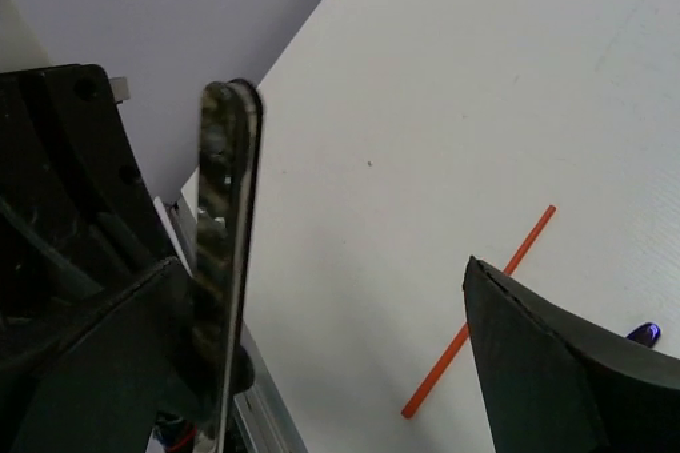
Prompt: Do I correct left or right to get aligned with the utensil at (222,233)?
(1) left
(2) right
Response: 1

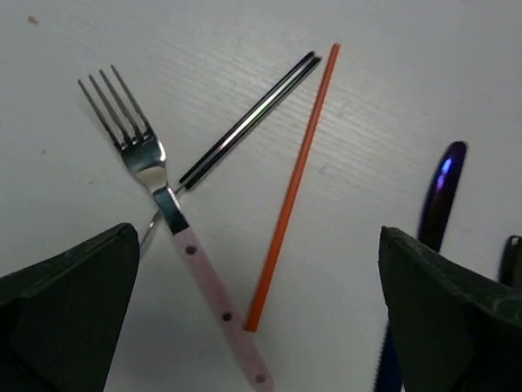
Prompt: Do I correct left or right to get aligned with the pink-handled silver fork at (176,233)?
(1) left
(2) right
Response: 1

